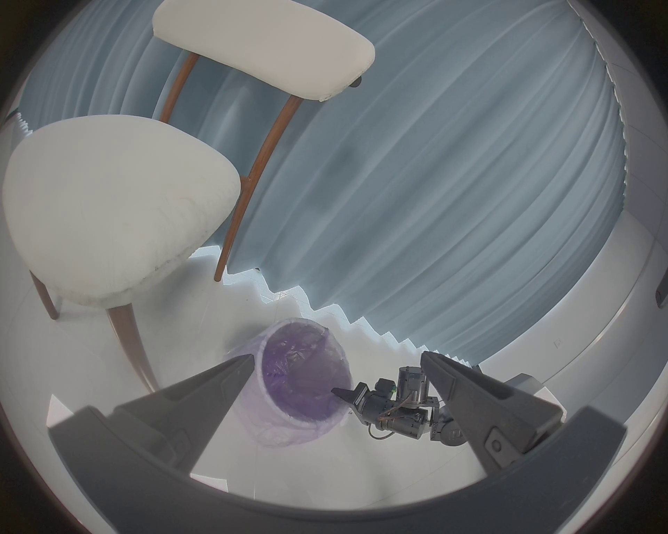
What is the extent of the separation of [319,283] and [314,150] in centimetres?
48.7

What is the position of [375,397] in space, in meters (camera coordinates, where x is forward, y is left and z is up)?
(0.335, -0.091, -0.284)

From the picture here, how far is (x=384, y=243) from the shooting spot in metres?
0.575

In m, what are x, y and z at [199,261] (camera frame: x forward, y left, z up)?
(0.587, 0.509, 0.023)

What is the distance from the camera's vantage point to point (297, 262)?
23.42 inches

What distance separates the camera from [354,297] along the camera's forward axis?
32.23 inches

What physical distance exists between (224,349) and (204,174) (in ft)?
1.561

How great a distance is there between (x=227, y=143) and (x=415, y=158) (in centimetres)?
52.6

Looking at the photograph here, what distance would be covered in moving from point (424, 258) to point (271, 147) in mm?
608

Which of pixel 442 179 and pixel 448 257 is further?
pixel 448 257

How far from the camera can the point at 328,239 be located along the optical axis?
625 millimetres

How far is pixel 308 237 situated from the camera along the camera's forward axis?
546 millimetres

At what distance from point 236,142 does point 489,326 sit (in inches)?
67.37

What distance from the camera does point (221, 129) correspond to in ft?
1.103

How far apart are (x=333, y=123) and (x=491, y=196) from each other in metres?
0.562

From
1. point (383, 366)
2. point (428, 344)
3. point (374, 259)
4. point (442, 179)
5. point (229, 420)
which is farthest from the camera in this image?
point (428, 344)

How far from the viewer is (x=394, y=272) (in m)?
0.708

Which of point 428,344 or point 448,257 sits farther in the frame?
point 428,344

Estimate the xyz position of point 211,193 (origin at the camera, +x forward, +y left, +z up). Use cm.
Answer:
(18.4, 14.8, 9.0)

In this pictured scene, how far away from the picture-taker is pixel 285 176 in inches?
16.92

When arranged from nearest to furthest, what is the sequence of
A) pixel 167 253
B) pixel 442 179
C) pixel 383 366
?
pixel 167 253 < pixel 442 179 < pixel 383 366

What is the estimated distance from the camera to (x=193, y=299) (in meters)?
0.486

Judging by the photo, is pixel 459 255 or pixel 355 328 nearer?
pixel 459 255
